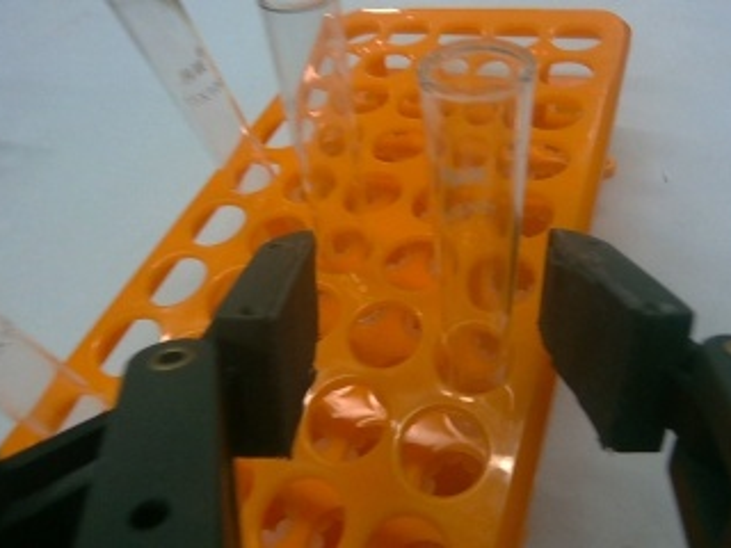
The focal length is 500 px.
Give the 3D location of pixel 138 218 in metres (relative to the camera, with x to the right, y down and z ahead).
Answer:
(-0.112, -0.028, 0.252)

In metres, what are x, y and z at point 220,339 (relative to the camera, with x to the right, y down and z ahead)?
(-0.021, 0.009, 0.073)

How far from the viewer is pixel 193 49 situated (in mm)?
127

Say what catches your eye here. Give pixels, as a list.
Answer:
- upright clear glass tube (476, 206)

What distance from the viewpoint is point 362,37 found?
0.218m

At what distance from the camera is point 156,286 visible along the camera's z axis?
0.152 meters

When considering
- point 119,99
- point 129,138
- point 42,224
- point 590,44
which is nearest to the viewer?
point 590,44

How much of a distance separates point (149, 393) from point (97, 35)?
0.437 metres

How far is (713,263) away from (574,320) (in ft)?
0.400

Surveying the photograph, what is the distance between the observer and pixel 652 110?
21.8 cm

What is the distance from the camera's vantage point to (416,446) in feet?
0.341

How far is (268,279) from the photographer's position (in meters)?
0.082

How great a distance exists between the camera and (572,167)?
0.139 meters

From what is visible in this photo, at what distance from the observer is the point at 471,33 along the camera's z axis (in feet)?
0.652

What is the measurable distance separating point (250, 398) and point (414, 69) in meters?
0.155

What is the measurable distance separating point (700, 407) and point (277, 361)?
5.8cm

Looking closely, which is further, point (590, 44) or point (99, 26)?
point (99, 26)

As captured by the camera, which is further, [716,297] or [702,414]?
[716,297]
